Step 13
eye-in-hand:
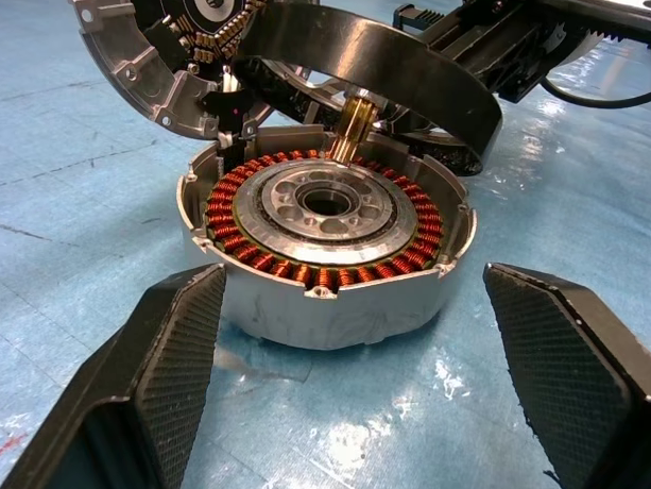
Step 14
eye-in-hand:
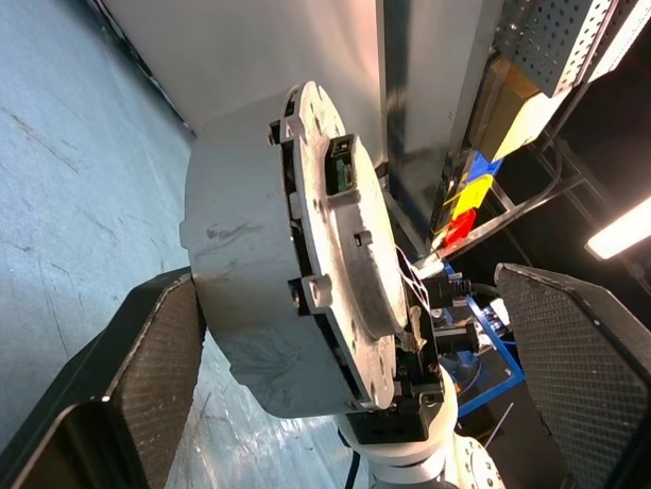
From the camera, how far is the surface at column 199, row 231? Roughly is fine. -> roughly 9 cm
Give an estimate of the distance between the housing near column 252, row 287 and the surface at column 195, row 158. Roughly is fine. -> roughly 3 cm
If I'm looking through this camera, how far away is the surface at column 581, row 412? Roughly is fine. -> roughly 7 cm
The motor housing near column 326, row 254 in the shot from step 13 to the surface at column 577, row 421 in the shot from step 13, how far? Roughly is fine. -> roughly 7 cm
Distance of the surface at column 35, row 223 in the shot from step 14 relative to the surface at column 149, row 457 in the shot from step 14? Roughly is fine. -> roughly 16 cm
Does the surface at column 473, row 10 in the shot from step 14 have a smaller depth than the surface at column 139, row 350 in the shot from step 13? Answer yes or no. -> no
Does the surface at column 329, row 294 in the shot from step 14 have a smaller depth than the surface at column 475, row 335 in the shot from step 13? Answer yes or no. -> yes
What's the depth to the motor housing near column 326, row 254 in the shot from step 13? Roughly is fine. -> roughly 11 cm
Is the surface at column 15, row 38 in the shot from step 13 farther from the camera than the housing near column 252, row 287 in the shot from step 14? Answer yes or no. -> yes
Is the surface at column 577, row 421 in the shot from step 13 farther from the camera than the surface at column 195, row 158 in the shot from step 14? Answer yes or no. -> no
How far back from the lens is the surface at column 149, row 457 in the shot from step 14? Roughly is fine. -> roughly 7 cm
